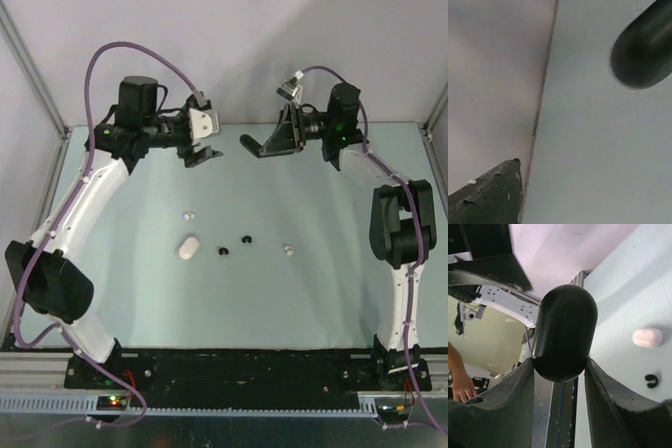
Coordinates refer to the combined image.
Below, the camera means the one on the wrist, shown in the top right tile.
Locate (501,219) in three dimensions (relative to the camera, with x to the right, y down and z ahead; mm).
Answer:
(-16, 31, 132)

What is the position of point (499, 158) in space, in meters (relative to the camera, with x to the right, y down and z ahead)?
(-0.073, 0.059, 0.587)

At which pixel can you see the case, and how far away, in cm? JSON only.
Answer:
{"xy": [671, 30], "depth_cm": 17.6}

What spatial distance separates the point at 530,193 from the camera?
0.600m

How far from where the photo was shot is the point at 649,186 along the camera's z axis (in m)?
0.490

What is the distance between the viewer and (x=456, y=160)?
0.542m

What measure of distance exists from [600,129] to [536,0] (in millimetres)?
210

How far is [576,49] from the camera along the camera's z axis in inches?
24.12

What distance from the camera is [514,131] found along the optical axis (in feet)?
1.982

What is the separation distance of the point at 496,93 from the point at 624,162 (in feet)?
0.607

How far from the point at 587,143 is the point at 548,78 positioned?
0.401 ft

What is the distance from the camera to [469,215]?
108 mm

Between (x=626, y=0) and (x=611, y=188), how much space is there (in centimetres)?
24.2

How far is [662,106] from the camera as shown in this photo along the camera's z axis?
0.505 metres

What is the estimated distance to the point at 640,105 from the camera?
524mm
